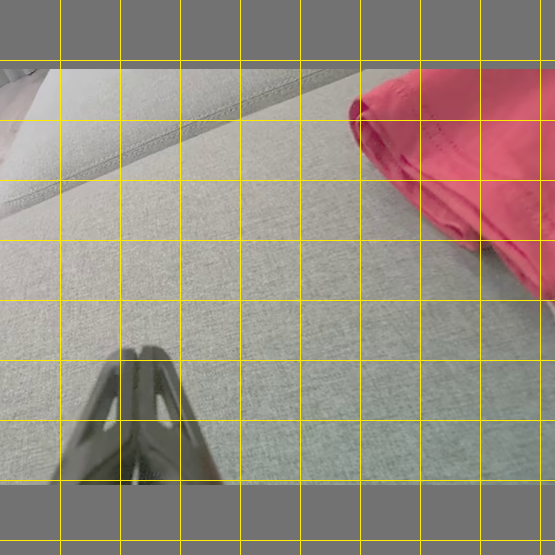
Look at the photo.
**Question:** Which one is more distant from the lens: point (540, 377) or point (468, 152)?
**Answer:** point (468, 152)

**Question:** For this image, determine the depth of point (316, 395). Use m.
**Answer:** 0.191

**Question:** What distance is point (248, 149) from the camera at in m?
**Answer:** 0.362

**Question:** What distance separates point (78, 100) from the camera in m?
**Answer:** 0.686

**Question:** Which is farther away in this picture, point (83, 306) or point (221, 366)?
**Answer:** point (83, 306)

